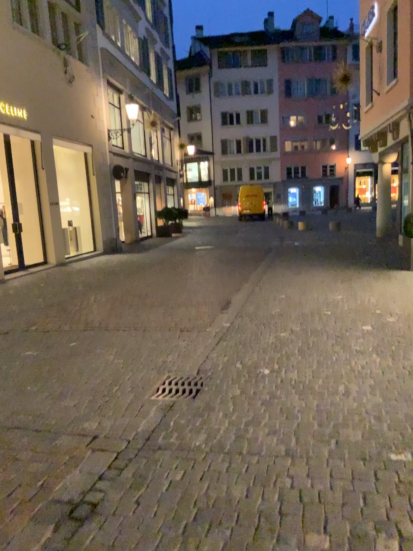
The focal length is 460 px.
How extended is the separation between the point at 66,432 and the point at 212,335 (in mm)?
2244

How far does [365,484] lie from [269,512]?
0.50m

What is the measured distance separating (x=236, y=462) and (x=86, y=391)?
1562 mm

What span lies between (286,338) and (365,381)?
4.25 ft

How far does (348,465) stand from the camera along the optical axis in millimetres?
2330

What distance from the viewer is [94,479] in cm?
238

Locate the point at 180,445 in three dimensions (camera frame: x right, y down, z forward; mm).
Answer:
(-146, 1031, 2668)

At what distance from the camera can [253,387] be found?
11.3 ft

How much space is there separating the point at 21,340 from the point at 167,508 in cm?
344

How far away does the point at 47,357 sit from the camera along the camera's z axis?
173 inches

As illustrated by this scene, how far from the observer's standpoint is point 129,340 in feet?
16.0

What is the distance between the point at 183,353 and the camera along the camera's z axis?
14.5 feet

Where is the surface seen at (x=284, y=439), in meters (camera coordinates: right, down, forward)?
(0.45, 0.98, 2.64)

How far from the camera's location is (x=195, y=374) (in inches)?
150

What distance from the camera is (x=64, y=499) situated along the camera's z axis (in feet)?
7.34

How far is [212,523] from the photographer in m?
1.98

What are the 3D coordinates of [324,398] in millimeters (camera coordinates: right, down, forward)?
(823, 889, 3146)
